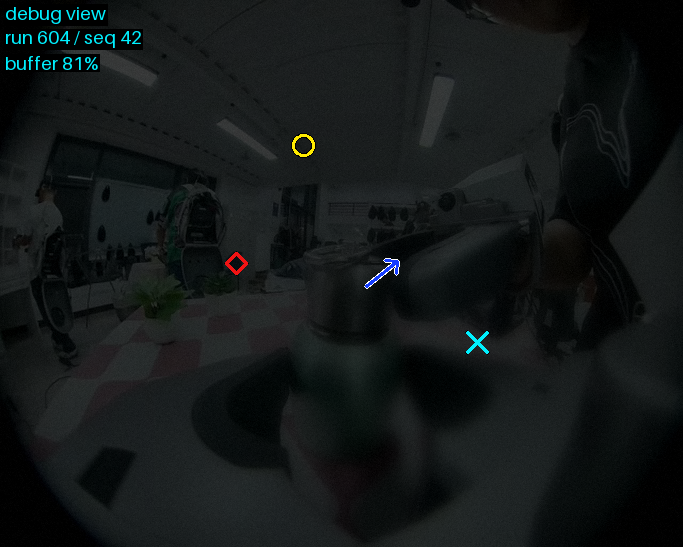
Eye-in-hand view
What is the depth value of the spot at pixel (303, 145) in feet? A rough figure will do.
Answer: 8 ft
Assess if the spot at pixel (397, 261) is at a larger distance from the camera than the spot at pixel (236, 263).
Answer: No
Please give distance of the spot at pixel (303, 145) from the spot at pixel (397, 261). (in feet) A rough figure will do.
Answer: 11 ft
